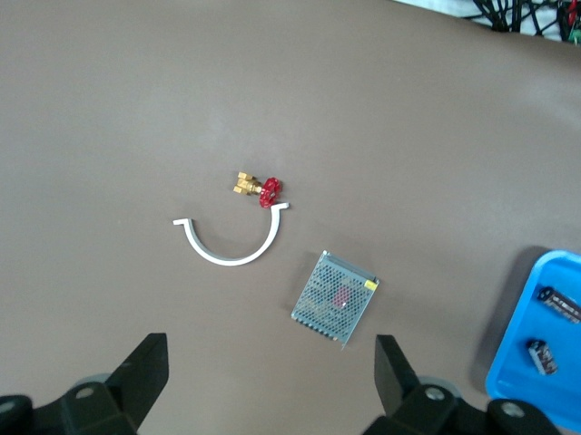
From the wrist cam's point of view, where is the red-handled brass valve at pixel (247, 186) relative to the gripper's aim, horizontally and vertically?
6.6 centimeters left; 8.3 centimeters up.
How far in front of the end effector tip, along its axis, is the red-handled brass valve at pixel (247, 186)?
42.4 centimeters.
